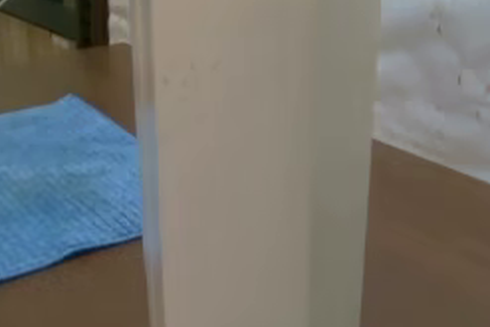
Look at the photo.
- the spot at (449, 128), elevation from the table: 0.033 m
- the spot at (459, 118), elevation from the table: 0.044 m
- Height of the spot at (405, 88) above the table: 0.055 m
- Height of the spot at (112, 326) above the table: 0.000 m
